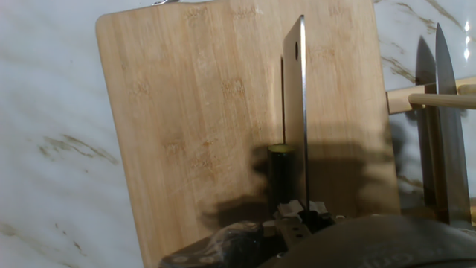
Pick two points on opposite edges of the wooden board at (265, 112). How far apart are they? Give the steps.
Real span ≈ 23.2 cm
Edge pixels: (119, 143), (383, 88)
Span in pixels = √((383 − 119)² + (143 − 88)²) = 270 px
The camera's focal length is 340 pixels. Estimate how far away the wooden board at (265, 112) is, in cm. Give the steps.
Depth = focal length × real span ÷ span in pixels = 340 × 23.2 ÷ 270 = 29.2 cm
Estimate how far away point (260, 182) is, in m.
0.299
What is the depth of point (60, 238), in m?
0.324
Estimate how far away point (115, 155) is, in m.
0.316
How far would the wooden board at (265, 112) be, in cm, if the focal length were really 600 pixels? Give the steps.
Depth = focal length × real span ÷ span in pixels = 600 × 23.2 ÷ 270 = 51.6 cm
